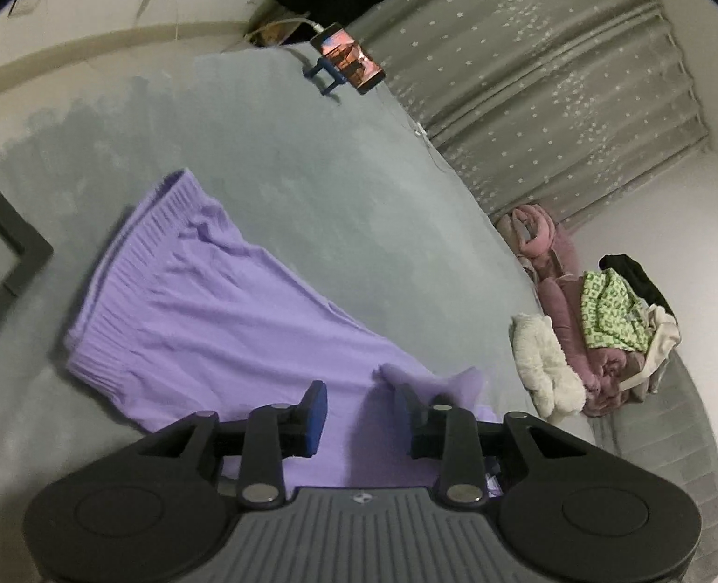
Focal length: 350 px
[request] What's the length of the vector from the surface at (607, 300) to the surface at (652, 231), in meters? Answer in a sentence.
[reply] I get 1.308 metres.
[request] Between the surface at (256, 179) and the surface at (534, 239), which is at greater depth? Tell me briefly.
[reply] The surface at (534, 239), by depth.
[request] Compared with the surface at (652, 231), is the surface at (262, 380) farther from the camera?
[reply] No
[request] Which one's nearer, the surface at (607, 300) or the surface at (358, 371)? Answer in a sentence.
[reply] The surface at (358, 371) sits closer.
[request] How far from the camera would you say the surface at (657, 336) is, in meters? Answer in a sentence.
[reply] The depth is 1.140 metres.
[request] Length of the straight line joining the surface at (256, 179) and the surface at (657, 336), in meters? Tell me briefly.
[reply] Just about 1.716 metres.
